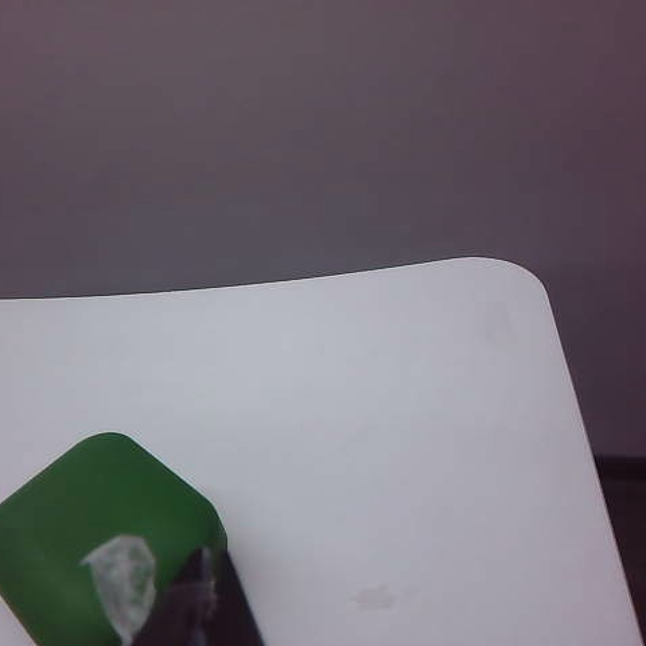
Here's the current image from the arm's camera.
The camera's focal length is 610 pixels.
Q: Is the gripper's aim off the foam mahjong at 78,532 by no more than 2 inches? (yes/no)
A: No.
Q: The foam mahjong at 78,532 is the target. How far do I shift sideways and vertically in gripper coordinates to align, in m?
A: Left: 0.075 metres, down: 0.134 metres.
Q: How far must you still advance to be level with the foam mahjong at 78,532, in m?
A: About 0.114 metres.
